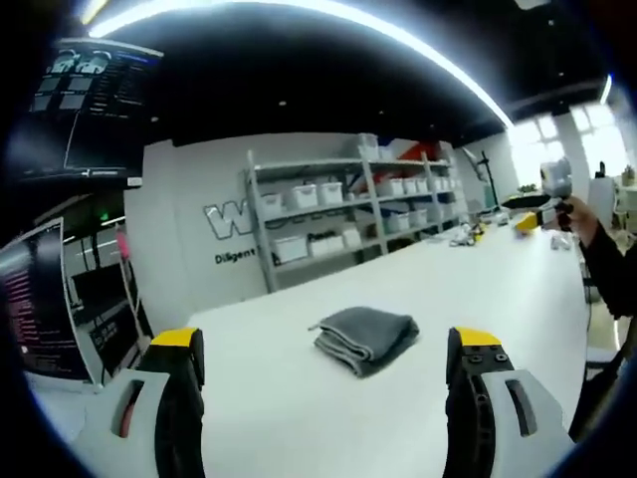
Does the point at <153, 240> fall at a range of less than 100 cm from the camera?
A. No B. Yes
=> A
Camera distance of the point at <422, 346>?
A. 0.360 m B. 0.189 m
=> A
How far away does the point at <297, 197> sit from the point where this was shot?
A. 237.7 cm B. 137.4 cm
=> A
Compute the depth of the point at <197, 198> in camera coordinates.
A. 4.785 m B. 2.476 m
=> B
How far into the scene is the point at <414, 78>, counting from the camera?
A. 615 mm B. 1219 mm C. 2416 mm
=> C
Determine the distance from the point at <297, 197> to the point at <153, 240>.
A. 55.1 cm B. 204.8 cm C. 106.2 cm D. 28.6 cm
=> B
